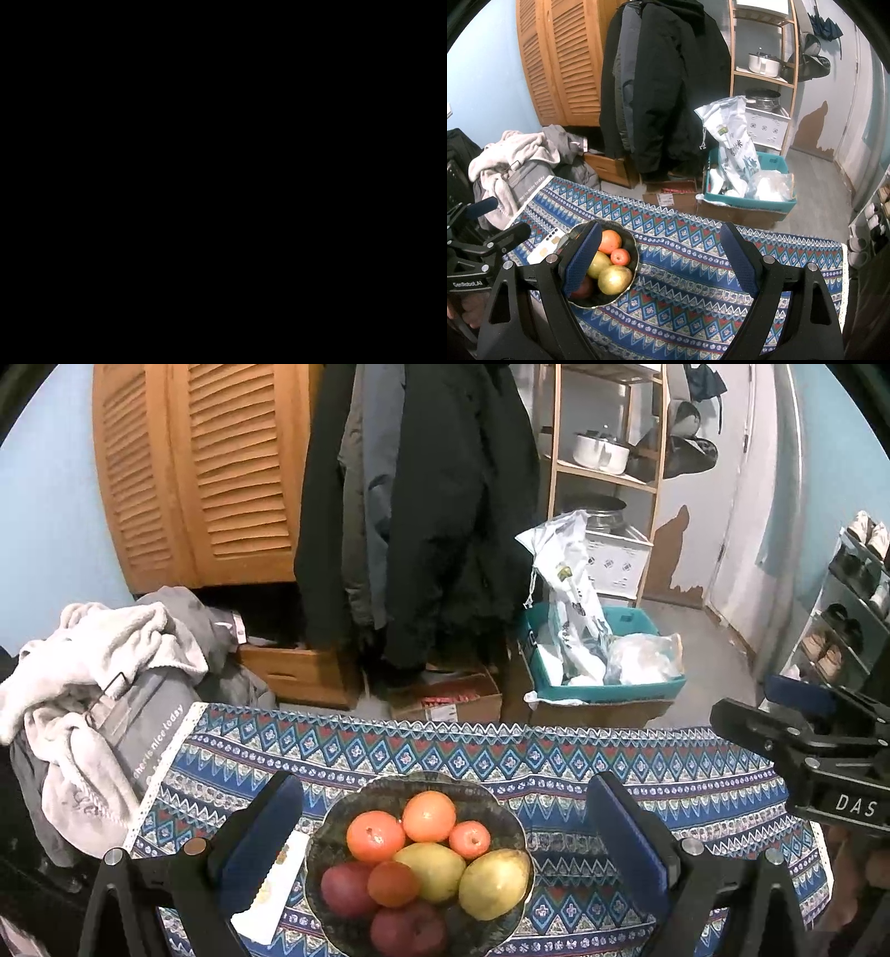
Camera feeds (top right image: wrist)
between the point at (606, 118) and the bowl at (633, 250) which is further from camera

the point at (606, 118)

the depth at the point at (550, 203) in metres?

0.525m

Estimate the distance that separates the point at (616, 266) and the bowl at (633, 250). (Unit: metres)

0.072m

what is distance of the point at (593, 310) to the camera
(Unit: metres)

0.281m

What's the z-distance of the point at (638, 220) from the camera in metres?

0.467m

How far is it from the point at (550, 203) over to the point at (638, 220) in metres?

0.346m

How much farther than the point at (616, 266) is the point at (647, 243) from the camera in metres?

0.107m

